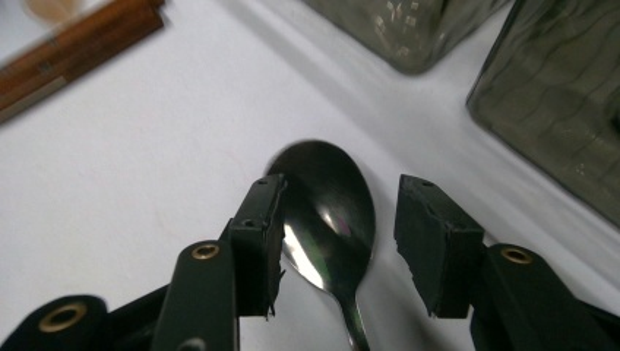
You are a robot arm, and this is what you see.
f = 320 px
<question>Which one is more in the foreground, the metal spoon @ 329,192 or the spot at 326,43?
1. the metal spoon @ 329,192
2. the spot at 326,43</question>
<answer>1.</answer>
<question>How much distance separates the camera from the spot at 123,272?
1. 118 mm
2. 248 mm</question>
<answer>1.</answer>
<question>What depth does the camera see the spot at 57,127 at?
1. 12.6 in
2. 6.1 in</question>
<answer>2.</answer>
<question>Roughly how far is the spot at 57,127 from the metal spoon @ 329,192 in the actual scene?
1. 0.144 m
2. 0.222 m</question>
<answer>1.</answer>
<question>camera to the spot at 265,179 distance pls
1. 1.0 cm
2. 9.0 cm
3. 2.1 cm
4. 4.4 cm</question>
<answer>2.</answer>
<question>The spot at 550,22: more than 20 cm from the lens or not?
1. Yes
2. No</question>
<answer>2.</answer>
